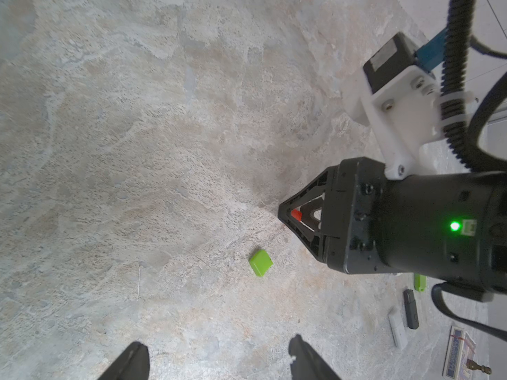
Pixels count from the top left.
Say how far the tool tip is from the black drive @ (410, 310).

Around 0.374 metres

Is the loose green cap @ (261, 263) left or right of the robot hand?

Right

How far is the loose green cap @ (261, 263) in front of your fingers, counting only the direction they point?

Around 0.106 metres

